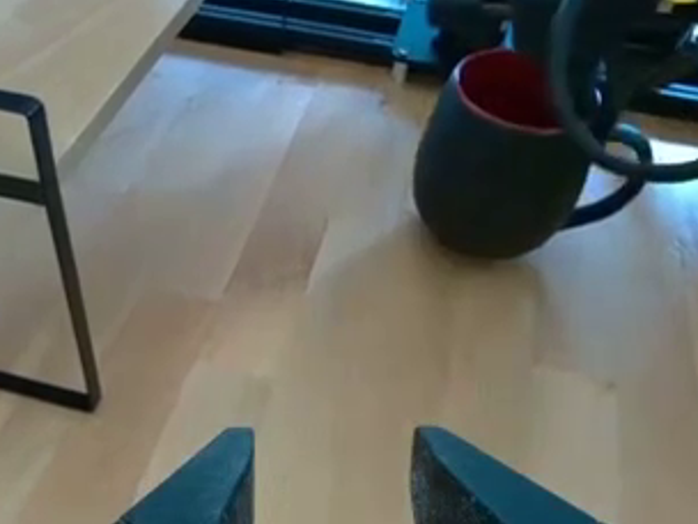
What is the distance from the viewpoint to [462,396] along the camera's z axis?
422mm

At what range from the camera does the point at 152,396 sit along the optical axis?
0.394m

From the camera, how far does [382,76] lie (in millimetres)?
670

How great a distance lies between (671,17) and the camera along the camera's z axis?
375mm

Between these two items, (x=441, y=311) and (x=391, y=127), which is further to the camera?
(x=391, y=127)

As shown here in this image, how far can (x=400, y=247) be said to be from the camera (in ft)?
1.672

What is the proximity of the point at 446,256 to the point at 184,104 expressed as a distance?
10.08 inches

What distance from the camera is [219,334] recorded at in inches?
17.03

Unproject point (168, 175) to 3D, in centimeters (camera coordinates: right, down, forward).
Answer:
(-13.2, -6.3, 53.8)

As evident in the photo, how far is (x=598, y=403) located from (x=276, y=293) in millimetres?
197

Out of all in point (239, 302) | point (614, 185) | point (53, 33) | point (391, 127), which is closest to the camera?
point (53, 33)

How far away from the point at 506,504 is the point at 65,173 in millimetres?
264

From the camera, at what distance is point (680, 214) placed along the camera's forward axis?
570mm

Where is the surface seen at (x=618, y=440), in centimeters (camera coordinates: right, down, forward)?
(14.4, 9.7, 41.2)

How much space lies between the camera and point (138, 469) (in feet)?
1.177

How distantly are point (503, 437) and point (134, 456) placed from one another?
0.196m

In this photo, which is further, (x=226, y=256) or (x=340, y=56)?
(x=340, y=56)

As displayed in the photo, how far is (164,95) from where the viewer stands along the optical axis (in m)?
0.618

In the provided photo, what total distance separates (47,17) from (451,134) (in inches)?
9.13

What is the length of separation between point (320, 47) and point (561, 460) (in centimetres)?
43.4

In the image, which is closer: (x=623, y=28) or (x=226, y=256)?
(x=623, y=28)

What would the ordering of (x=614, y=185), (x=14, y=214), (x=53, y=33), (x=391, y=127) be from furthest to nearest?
1. (x=391, y=127)
2. (x=614, y=185)
3. (x=14, y=214)
4. (x=53, y=33)

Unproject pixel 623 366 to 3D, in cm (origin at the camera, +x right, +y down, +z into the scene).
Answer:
(15.9, 6.2, 45.3)
